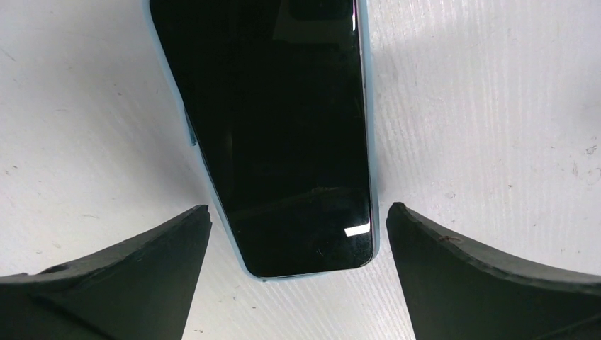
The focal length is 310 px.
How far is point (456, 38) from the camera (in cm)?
12.7
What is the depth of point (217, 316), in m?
0.205
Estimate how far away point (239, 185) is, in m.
0.146
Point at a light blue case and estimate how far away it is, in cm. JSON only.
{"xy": [372, 168], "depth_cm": 15.1}
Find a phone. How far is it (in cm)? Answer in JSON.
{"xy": [268, 56], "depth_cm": 11.9}
